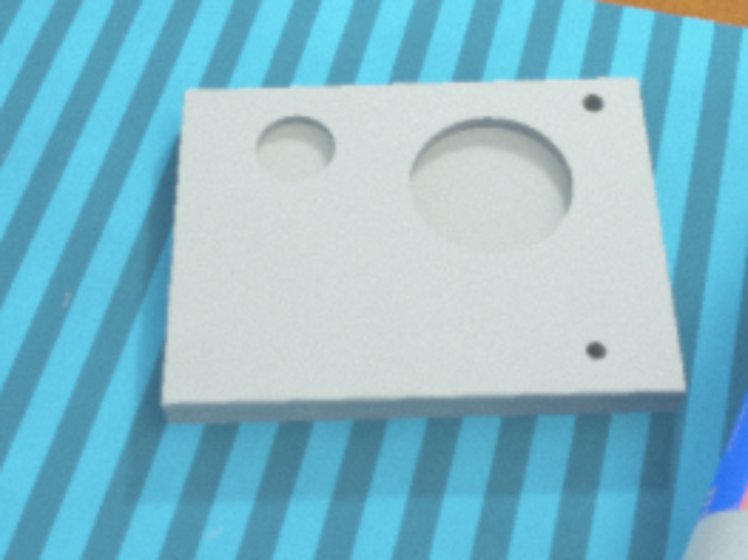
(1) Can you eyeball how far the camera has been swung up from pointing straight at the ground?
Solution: 30 deg
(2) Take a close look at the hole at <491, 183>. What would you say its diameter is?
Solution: 4 centimetres
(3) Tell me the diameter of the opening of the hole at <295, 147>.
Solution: 2 centimetres
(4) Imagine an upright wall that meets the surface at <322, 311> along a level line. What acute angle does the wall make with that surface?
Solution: 90 deg
